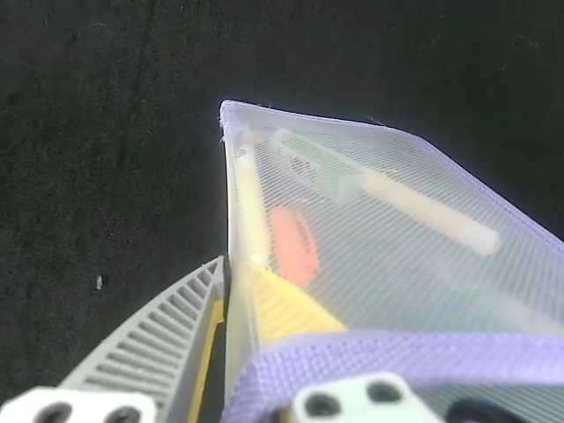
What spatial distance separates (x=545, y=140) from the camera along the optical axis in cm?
26.2

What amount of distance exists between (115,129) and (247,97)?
0.081 meters

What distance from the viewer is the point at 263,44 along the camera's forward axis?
0.240 m

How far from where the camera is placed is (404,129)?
0.252 meters

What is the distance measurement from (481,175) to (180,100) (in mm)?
196

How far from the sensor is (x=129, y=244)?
0.246 m

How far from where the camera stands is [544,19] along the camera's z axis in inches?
9.95

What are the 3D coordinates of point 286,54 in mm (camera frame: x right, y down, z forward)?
(9, -91, 242)

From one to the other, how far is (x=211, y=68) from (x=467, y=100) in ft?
0.528

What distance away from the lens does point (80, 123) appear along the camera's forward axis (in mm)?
236

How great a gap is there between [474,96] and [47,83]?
25.8 centimetres

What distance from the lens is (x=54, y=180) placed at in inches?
9.39

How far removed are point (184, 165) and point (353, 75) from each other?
0.117m

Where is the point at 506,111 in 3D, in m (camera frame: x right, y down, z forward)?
(0.150, -0.060, 0.257)

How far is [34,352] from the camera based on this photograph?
0.249m

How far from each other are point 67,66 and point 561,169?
31.6 centimetres

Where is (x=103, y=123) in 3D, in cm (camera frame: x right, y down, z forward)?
(-9.9, -4.8, 23.7)

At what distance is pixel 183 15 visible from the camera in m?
0.234
